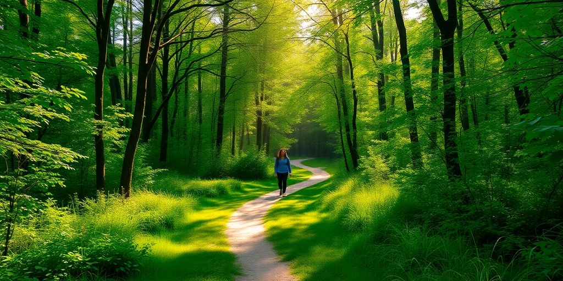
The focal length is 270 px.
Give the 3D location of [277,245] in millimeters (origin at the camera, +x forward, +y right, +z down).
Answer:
(5562, -73, 2150)

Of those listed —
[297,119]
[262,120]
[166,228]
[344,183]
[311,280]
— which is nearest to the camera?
[311,280]

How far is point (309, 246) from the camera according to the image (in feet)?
17.9

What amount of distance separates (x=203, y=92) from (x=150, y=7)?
13.8 m

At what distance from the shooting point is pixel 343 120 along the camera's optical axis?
16547 millimetres

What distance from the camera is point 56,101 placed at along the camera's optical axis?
12.9 feet

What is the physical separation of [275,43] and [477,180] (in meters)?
14.9

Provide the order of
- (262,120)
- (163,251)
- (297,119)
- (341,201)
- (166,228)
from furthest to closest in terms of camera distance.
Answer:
(297,119) > (262,120) > (341,201) > (166,228) > (163,251)

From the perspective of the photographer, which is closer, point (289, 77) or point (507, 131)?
point (507, 131)

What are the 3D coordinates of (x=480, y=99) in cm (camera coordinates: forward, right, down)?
(964, 705, -145)

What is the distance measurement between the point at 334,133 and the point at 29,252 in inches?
1302

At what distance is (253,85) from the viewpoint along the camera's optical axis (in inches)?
785

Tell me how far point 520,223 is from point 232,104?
18904 millimetres

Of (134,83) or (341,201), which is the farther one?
(134,83)

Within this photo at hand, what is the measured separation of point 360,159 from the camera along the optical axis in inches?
492

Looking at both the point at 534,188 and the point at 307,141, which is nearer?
the point at 534,188

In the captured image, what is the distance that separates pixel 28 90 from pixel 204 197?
7.37 meters

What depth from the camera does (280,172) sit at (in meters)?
11.2

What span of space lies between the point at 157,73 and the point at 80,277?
109 ft

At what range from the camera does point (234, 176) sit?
16.7 metres

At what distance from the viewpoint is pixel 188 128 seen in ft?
62.4

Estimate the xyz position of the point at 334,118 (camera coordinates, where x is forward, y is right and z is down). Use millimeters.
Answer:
(18938, 3689, -1510)

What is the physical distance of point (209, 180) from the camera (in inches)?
589
